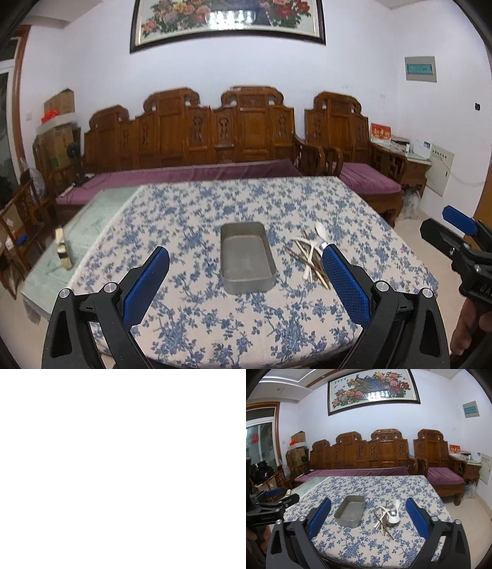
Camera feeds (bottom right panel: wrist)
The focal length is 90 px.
What's the depth of the empty grey metal tray at (350, 513) in this frame? In cm, please.
Looks like 49 cm.
What's the depth of the metal spoon at (393, 513) in this frame? In cm, please.
Looks like 44 cm.
What's the depth of the white ceramic spoon at (397, 505) in this frame? In cm, please.
Looks like 51 cm.
What's the depth of the carved wooden sofa at (362, 455) in this frame? In cm, please.
Looks like 164 cm.
What's the depth of pixel (412, 459) in this frame? In cm, please.
Looks like 103 cm.
What's the depth of pixel (440, 433) in this frame? In cm, please.
Looks like 121 cm.
Give me the range from the camera to the desk at (399, 489). In cm, please.
Roughly 68 cm.
Relative to the camera, is the matching armchair at (438, 461) nearer than pixel (356, 525)? True or false?
False
